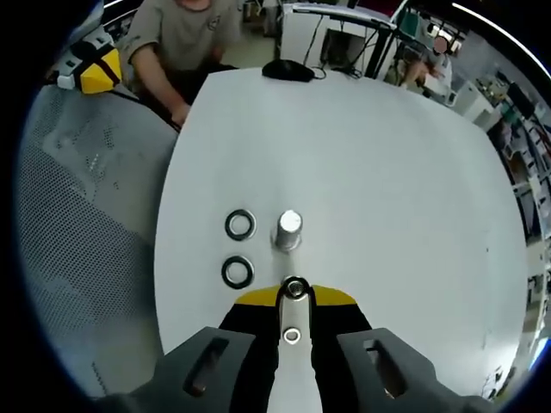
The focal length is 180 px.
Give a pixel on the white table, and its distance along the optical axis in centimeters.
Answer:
[387, 172], 24.3 centimeters

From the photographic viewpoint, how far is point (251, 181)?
0.219 meters

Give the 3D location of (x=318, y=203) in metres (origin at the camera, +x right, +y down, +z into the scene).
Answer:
(0.035, -0.004, 0.214)

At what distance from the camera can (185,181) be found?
8.40 inches

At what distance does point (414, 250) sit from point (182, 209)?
0.307 m

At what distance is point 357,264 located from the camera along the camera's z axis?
0.189m

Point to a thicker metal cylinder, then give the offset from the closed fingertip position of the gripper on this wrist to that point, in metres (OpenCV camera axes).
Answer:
(288, 231), offset (-0.011, -0.038, 0.003)

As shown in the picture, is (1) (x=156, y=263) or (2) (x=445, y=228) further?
(2) (x=445, y=228)

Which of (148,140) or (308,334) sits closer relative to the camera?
(308,334)

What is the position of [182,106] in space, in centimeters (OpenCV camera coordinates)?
(-33.8, -32.0, 44.2)

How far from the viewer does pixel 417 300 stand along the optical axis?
0.567 feet

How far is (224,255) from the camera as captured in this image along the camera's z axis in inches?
7.19

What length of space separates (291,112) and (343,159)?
12.1 centimetres

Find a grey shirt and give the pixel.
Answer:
[176, 39]

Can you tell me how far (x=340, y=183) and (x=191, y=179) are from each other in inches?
7.71

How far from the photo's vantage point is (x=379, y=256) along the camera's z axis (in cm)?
19.4

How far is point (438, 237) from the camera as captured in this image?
20.9cm

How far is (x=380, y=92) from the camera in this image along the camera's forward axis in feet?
1.129

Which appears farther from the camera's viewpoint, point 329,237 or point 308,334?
point 329,237

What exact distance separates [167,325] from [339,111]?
0.415 meters

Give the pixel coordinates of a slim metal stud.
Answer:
(294, 289)
